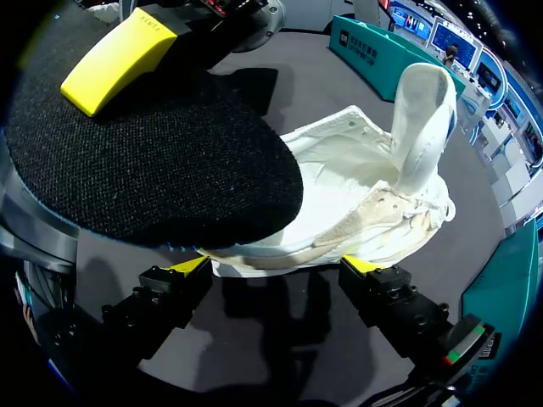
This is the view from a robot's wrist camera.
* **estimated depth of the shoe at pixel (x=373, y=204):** 7.8 centimetres
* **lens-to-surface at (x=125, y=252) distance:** 16.1 centimetres
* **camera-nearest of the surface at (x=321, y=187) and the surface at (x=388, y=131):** the surface at (x=321, y=187)
